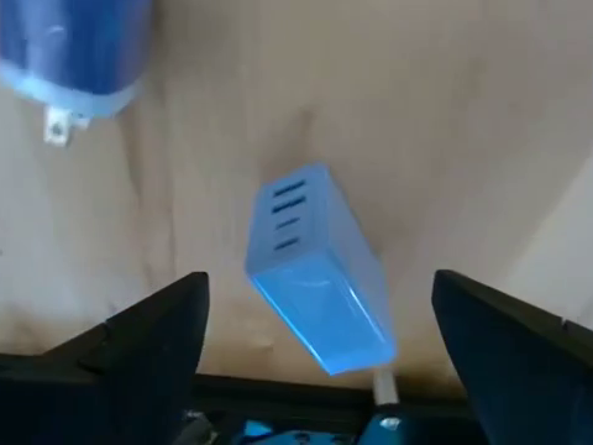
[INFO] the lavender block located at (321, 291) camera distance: 11cm.
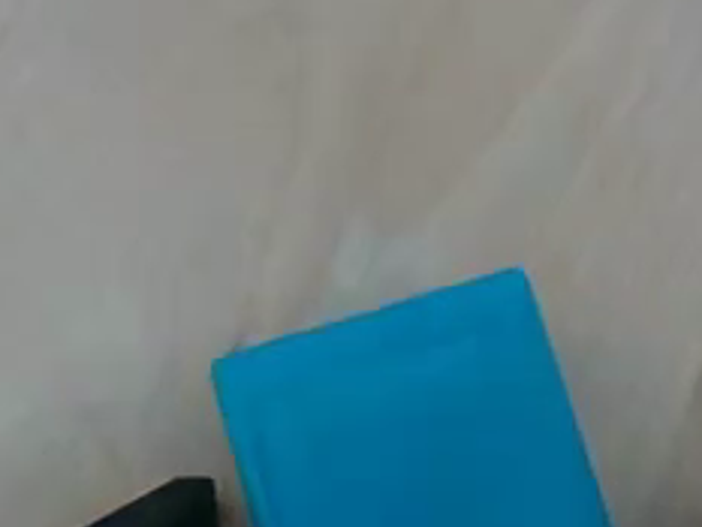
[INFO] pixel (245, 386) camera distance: 10cm.
